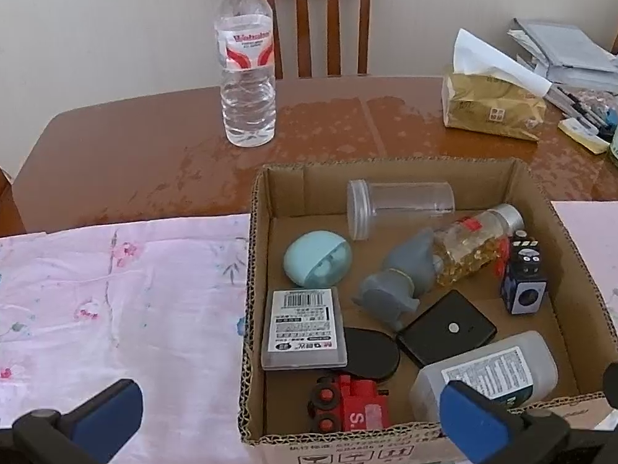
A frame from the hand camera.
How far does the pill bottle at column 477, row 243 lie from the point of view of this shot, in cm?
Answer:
About 34.9 cm
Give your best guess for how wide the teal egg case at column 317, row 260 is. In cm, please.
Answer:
About 5.6 cm
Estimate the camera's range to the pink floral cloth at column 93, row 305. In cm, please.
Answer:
About 38.6 cm
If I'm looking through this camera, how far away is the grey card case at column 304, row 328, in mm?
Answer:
About 311 mm
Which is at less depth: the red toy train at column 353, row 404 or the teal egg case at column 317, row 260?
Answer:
The red toy train
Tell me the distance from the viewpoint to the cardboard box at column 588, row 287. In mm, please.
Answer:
About 289 mm
